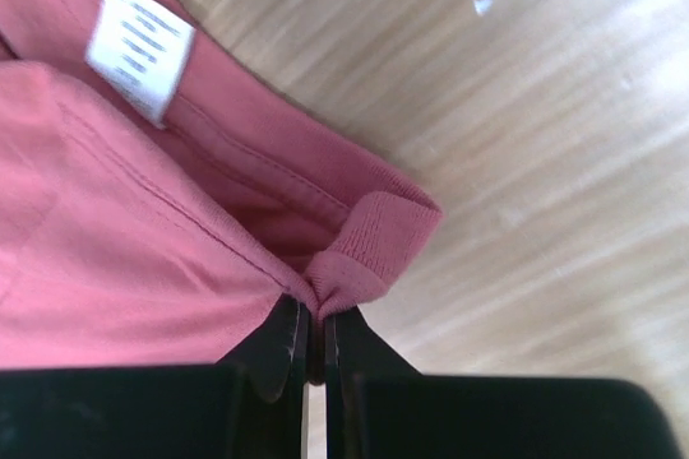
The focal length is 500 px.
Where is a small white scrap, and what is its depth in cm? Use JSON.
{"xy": [484, 0], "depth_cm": 11.4}
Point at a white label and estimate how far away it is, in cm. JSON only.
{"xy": [138, 50], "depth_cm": 13.7}
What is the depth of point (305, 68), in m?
0.132
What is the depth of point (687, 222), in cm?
12.6
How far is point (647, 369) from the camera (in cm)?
14.9
